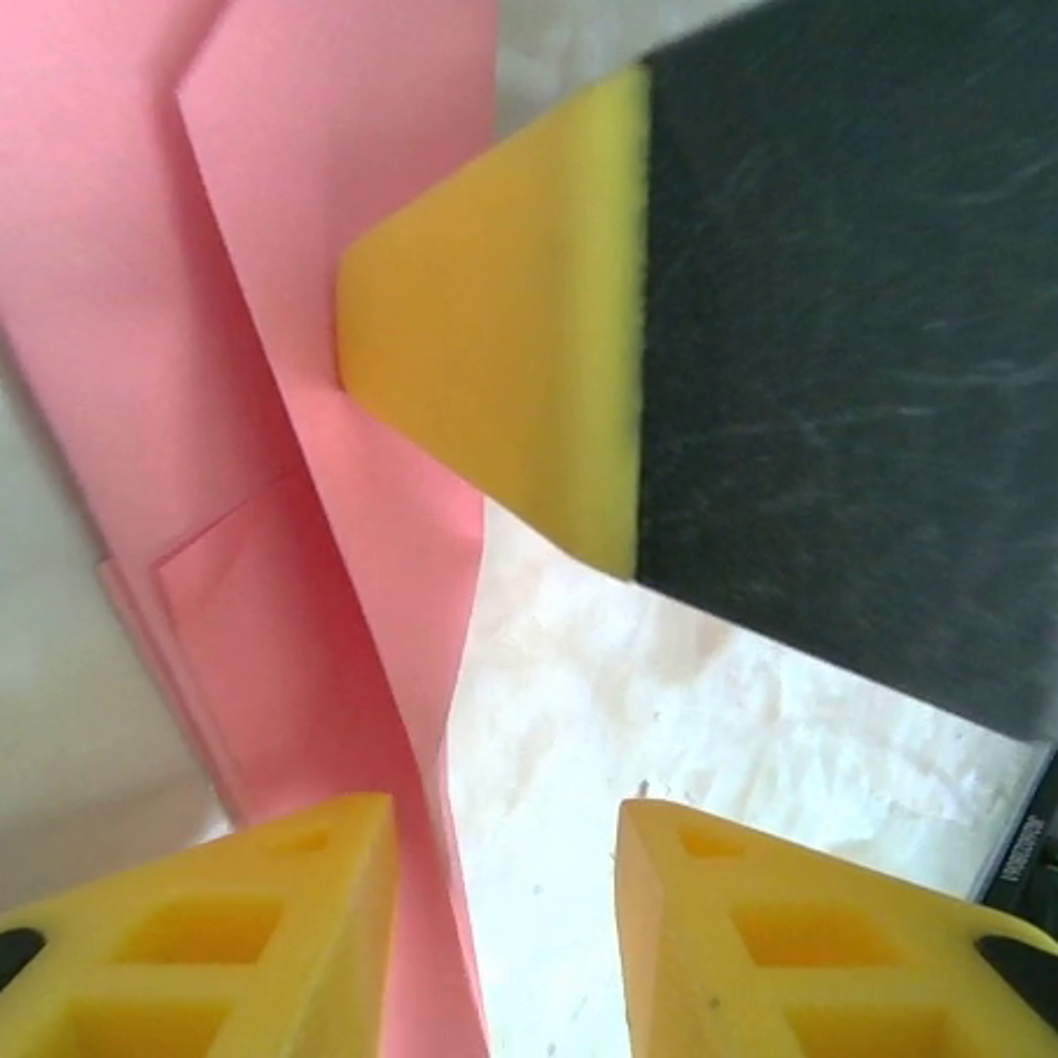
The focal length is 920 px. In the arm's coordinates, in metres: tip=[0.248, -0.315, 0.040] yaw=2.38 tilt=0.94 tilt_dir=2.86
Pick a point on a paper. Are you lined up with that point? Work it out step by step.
Paper: at (61, 99)
Spot straight below the gripper: (334, 776)
Gap right in the picture ≈ -0.031 m
Gap up in the picture ≈ 0.071 m
Picture right, in the arm's axes = (cos(yaw), sin(yaw)) = (cos(2.38), sin(2.38)) = (-0.724, 0.690)
Picture up, in the arm's axes = (-sin(yaw), cos(yaw)) = (-0.690, -0.724)
Move = gap right * picture right + gap up * picture up = -0.031 * (-0.724, 0.690) + 0.071 * (-0.690, -0.724) = (-0.027, -0.073) m
New position = tip + move = (0.248, -0.315) + (-0.027, -0.073) = (0.221, -0.388) m
Length of the move = sqrt((-0.027)^2 + (-0.073)^2) = 0.078 m
Lined up (within 0.02 m)? 0.078 >= 0.02, so no
